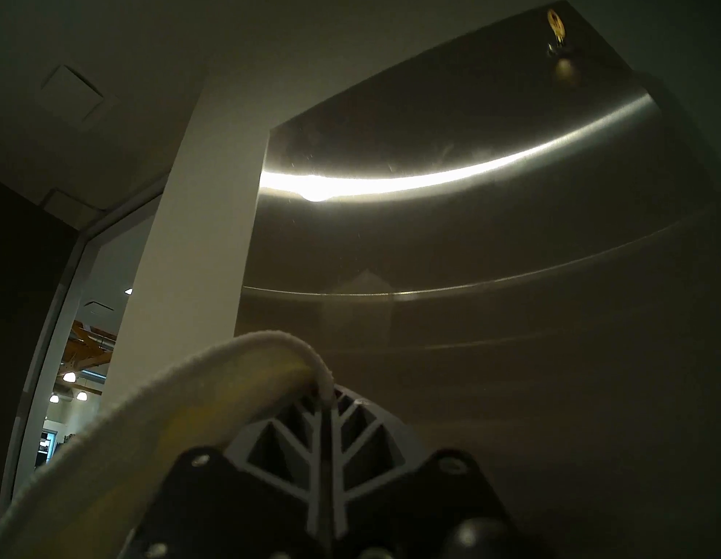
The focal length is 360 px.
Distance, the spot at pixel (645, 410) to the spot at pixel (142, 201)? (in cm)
about 176.2 cm
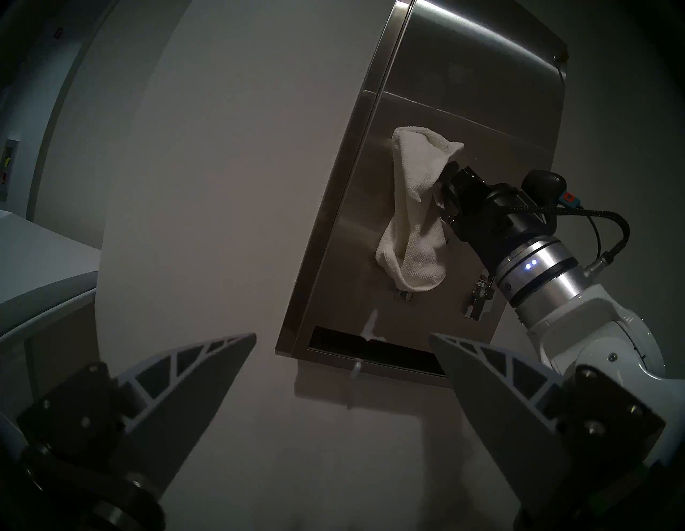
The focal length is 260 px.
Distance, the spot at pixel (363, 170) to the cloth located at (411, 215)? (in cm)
about 8.2 cm
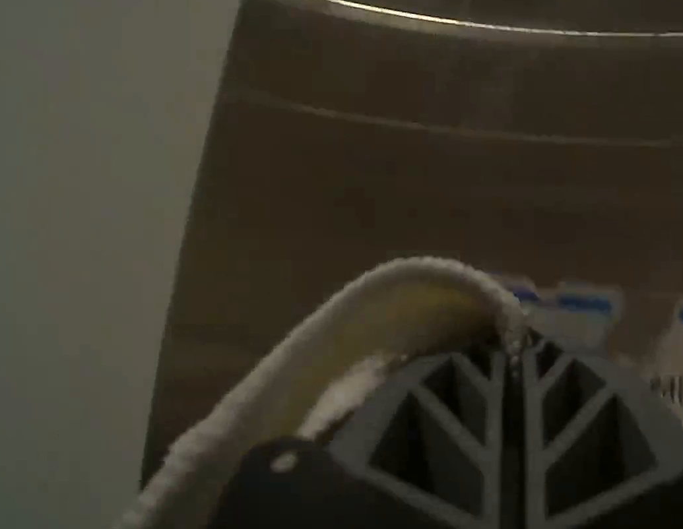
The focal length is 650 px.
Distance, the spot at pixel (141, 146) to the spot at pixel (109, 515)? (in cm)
about 13.8 cm
